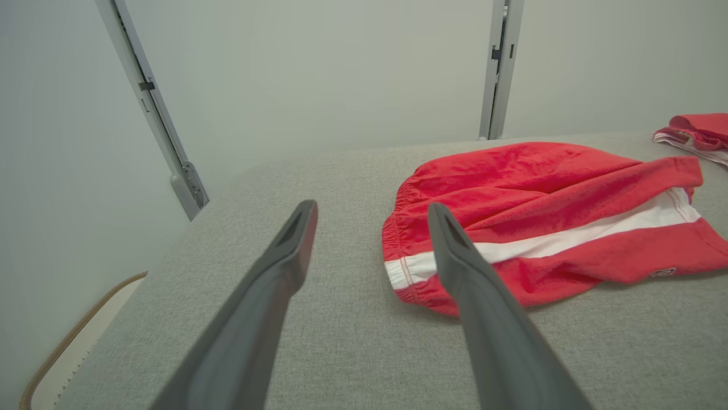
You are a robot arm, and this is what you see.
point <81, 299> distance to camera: 51 cm.
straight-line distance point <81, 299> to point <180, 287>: 43 cm.
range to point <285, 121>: 86 cm.
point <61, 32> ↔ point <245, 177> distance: 48 cm.
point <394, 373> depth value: 20 cm.
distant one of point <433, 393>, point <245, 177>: Point <245, 177>.
